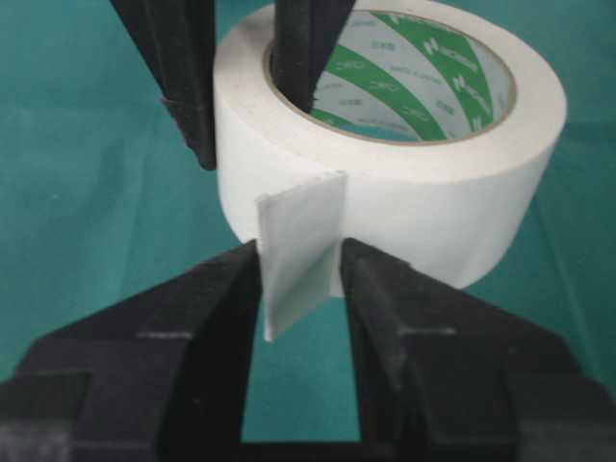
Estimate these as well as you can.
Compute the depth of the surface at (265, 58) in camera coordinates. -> Around 19.5 cm.
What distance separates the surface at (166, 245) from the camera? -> Around 36.9 cm.
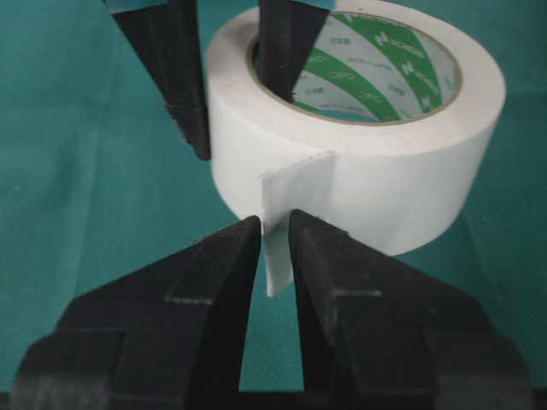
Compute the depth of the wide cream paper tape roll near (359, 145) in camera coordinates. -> Around 15.6 cm.
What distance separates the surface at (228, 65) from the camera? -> Around 18.2 cm.
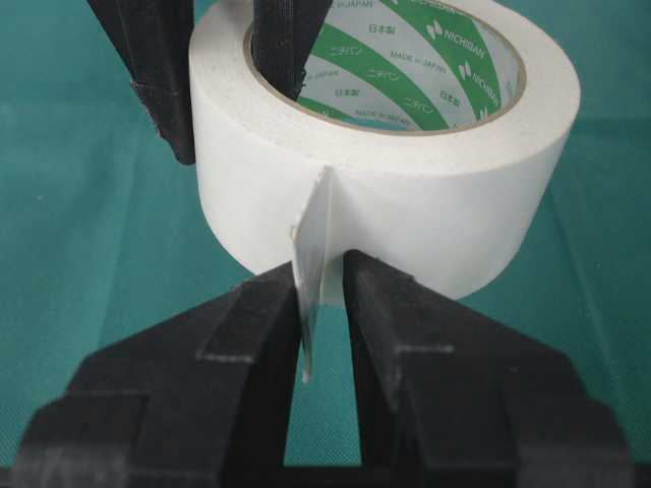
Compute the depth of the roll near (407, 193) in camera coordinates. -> Around 16.4 cm.
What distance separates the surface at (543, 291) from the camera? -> Around 35.2 cm.
